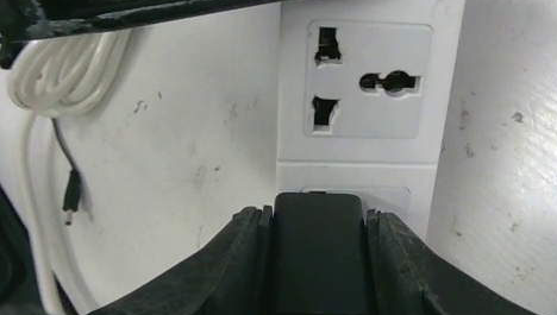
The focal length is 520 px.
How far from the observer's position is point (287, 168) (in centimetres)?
15.0

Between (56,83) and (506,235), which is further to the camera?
(56,83)

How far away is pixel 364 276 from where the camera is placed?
124 millimetres

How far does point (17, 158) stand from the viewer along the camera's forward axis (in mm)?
330

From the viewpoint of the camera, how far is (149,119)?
293 millimetres

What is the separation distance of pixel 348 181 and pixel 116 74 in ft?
0.67

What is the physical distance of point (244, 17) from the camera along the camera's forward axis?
269 mm

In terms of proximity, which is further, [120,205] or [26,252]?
[26,252]

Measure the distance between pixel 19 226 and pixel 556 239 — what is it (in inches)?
12.11

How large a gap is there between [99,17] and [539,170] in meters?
0.16

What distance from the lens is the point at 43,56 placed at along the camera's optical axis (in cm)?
29.6

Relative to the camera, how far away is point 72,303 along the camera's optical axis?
0.30 meters

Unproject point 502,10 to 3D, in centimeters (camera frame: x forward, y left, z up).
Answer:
(19.9, -9.0, 5.9)

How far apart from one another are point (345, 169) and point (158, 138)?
16.1cm

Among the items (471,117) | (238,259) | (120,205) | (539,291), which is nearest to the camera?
(238,259)

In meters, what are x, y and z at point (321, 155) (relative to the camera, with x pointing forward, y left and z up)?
(0.147, -0.013, 0.001)

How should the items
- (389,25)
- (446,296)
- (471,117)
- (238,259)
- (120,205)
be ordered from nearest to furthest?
(446,296), (238,259), (389,25), (471,117), (120,205)

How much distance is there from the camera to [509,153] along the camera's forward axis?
18.9 cm

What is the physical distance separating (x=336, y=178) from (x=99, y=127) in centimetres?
20.4

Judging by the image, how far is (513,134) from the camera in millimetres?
190

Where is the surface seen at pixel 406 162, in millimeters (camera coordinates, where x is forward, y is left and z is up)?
(147, -37, -1)

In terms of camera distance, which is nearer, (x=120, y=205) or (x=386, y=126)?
(x=386, y=126)

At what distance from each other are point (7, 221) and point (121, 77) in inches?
4.83
